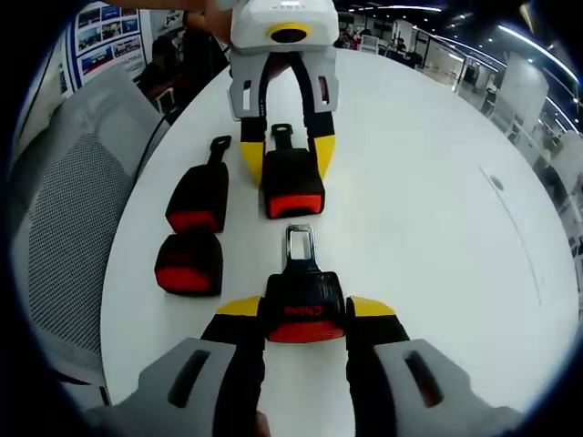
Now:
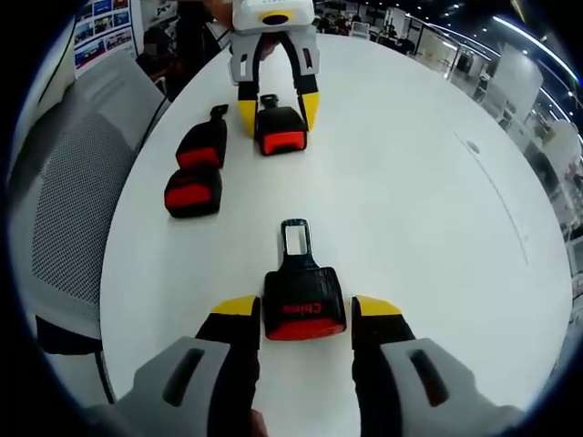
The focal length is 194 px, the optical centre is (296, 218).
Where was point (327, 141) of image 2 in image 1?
[348, 193]
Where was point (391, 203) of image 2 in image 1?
[417, 276]
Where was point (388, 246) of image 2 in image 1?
[410, 330]
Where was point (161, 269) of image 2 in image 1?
[162, 348]
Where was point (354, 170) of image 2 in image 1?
[380, 235]
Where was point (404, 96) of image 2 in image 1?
[425, 124]
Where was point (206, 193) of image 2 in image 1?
[203, 281]
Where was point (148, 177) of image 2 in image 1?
[140, 227]
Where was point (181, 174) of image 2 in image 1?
[174, 246]
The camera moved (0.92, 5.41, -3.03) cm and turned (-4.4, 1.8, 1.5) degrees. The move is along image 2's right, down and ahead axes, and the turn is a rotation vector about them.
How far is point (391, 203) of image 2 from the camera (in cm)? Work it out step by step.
Same point in image 1: (417, 276)
Lens distortion: too large to triangulate
Depth ≈ 18.2 cm
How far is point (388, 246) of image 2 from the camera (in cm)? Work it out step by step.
Same point in image 1: (410, 330)
Lens distortion: too large to triangulate
Depth ≈ 15.7 cm
